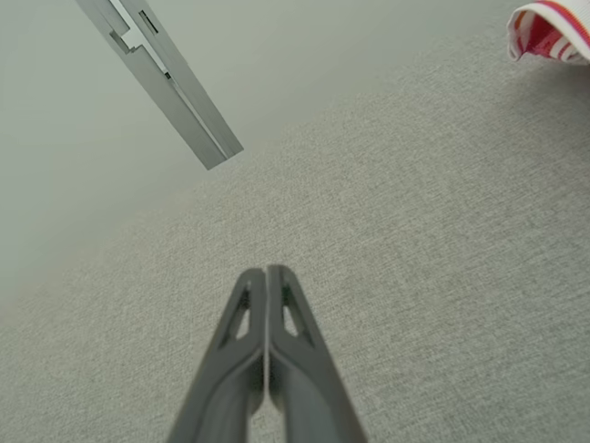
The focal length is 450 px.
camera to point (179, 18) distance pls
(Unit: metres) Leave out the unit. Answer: 0.638
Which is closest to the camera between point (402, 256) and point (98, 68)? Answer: point (402, 256)
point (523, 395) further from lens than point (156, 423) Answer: nope
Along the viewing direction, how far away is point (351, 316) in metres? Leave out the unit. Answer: 0.214
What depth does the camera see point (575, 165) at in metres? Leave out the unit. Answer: 0.218
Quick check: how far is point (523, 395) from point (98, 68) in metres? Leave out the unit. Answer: 0.691
